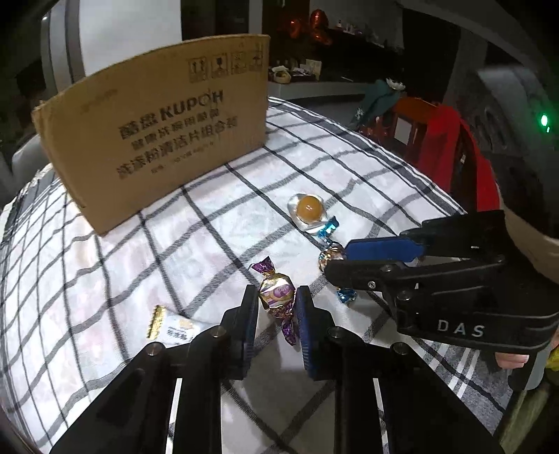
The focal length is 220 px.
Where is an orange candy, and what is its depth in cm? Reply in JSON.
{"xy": [309, 207], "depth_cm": 18.5}
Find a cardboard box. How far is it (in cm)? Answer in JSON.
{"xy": [161, 117], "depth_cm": 14.6}
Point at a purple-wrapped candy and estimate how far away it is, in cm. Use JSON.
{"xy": [276, 292], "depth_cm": 12.1}
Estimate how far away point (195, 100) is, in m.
0.157
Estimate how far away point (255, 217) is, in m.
0.194
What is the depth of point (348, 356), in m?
0.065
